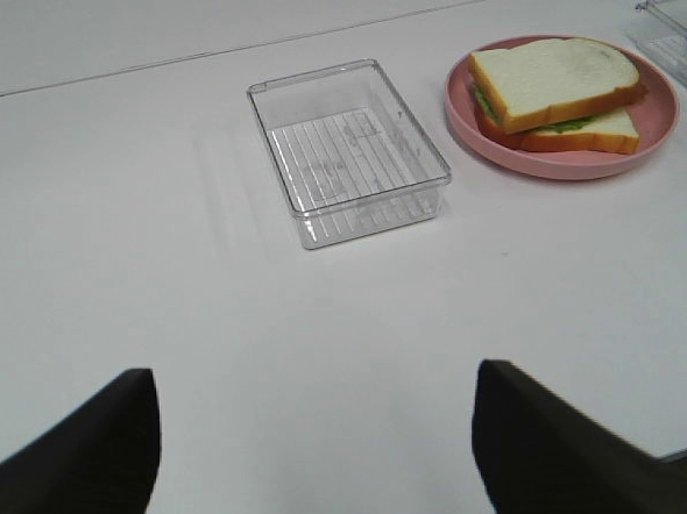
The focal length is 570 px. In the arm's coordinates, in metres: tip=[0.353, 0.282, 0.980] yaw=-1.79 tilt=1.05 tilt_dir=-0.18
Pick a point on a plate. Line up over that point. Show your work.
Plate: pixel (547, 166)
Where the gripper would land: below the picture
Error right in the picture ≈ 0.193 m
Error up in the picture ≈ 0.321 m
Picture right, in the arm's axes = (cos(yaw), sin(yaw)) = (cos(-1.79), sin(-1.79)) = (-0.217, -0.976)
Picture up, in the arm's axes = (-sin(yaw), cos(yaw)) = (0.976, -0.217)
Move = error right · picture right + error up · picture up = 0.193 · (-0.217, -0.976) + 0.321 · (0.976, -0.217) = (0.271, -0.258) m
Target = tip + move = (0.353, 0.282) + (0.271, -0.258) = (0.624, 0.024) m
Distance to move = √(0.271² + (-0.258)²) = 0.374 m
Lined up before moving (within 0.02 m)? 0.374 ≥ 0.02, so no
